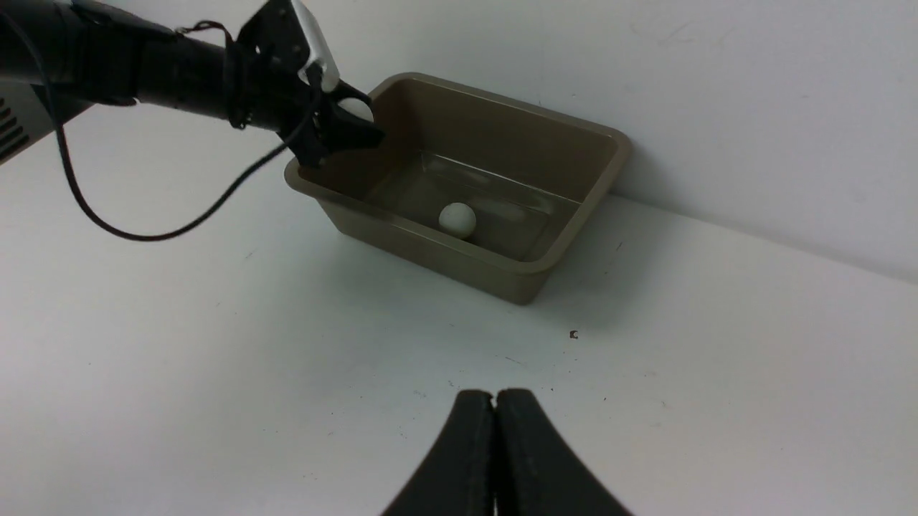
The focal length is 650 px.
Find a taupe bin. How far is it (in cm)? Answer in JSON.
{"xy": [479, 149], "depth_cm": 77.7}
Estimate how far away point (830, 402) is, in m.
0.569
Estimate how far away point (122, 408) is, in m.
0.587
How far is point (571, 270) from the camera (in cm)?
68.3
